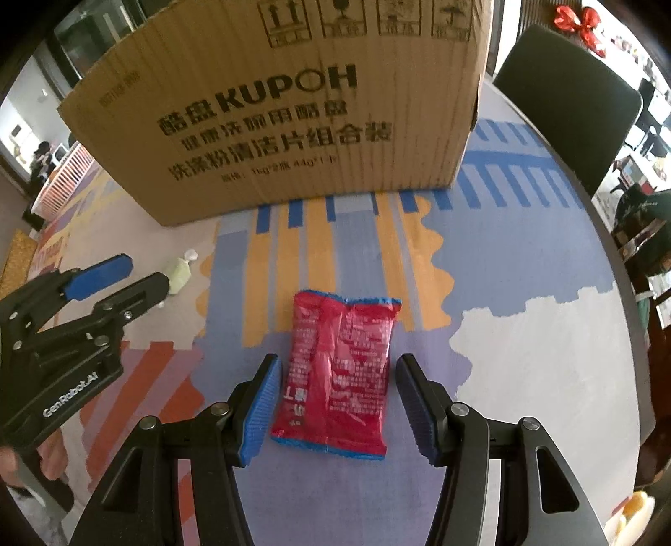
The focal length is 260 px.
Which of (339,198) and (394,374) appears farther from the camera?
(339,198)

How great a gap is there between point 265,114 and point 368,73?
52mm

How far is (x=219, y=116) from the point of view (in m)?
0.096

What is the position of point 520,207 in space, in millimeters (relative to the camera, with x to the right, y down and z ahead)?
(133, -60, 149)

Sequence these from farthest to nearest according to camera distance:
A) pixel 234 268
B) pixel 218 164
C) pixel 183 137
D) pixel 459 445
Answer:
pixel 234 268, pixel 218 164, pixel 183 137, pixel 459 445

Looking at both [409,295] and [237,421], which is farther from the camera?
[409,295]

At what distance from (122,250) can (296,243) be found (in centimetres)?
19.3

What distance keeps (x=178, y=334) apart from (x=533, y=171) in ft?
1.005

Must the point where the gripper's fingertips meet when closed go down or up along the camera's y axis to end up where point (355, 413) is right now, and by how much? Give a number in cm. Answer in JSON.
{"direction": "down", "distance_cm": 1.9}

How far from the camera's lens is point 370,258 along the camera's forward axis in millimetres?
149

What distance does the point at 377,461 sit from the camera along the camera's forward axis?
0.108 meters

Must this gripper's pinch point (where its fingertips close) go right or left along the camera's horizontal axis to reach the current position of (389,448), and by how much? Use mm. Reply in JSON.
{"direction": "right", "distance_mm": 24}

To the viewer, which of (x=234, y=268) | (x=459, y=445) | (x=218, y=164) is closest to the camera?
(x=459, y=445)

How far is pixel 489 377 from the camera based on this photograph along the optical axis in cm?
11.5

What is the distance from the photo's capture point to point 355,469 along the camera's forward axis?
0.353ft

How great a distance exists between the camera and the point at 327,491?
0.104 metres

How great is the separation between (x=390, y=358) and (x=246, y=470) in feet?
0.339

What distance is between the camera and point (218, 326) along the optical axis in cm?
14.6

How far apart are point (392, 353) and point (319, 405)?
0.046 m

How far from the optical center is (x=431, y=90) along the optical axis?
0.087m

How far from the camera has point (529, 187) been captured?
0.155 metres

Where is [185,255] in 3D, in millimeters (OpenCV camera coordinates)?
(-113, -25, 164)

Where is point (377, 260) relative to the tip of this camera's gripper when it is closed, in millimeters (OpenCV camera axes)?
(21, -53, 19)

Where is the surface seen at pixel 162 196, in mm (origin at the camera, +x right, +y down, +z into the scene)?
(-125, -65, 143)

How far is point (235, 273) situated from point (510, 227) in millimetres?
186

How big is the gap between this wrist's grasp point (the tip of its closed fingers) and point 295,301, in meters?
0.039

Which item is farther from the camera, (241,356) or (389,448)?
(241,356)
